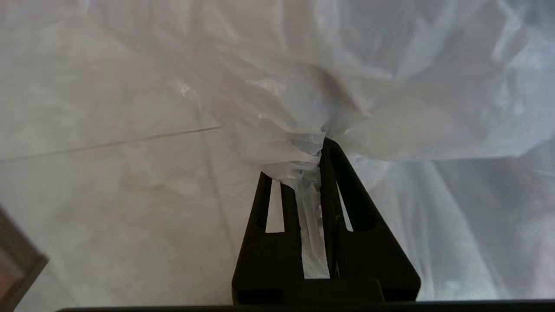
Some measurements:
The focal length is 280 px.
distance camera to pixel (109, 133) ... 37 centimetres
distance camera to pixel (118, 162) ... 39 centimetres
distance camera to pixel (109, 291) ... 51 centimetres
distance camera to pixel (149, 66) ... 33 centimetres
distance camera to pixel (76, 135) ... 36 centimetres
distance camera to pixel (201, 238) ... 48 centimetres
